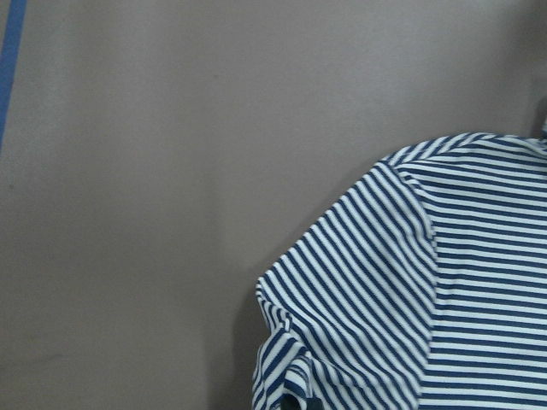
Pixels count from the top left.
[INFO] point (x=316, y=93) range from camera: 22.8cm.
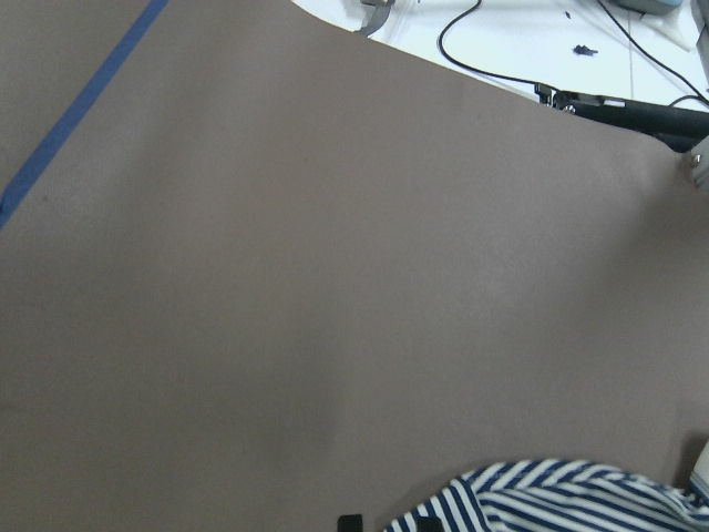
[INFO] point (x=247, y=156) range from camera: 28.4cm.
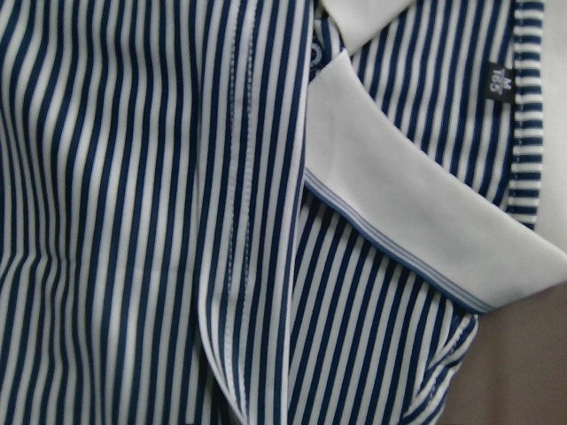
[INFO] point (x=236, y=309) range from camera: 15.8cm.
